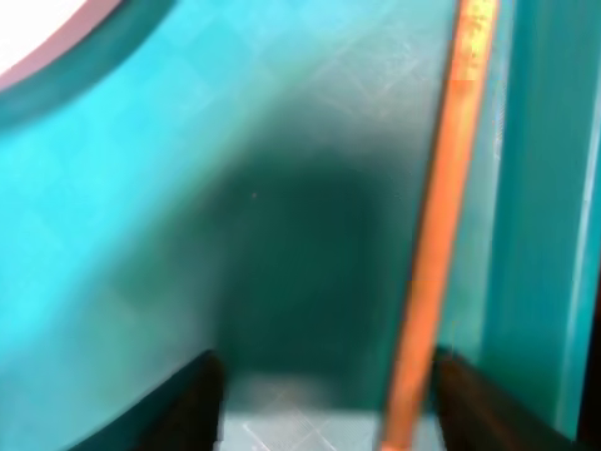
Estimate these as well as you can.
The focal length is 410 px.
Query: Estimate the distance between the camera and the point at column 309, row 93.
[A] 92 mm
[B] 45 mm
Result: A
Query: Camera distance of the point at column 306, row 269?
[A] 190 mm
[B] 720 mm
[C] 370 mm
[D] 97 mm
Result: D
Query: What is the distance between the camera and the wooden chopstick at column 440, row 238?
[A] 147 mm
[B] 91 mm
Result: B
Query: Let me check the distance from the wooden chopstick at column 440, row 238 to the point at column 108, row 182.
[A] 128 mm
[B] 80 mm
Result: B
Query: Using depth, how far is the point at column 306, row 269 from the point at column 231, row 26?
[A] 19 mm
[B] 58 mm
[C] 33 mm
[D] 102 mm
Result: B
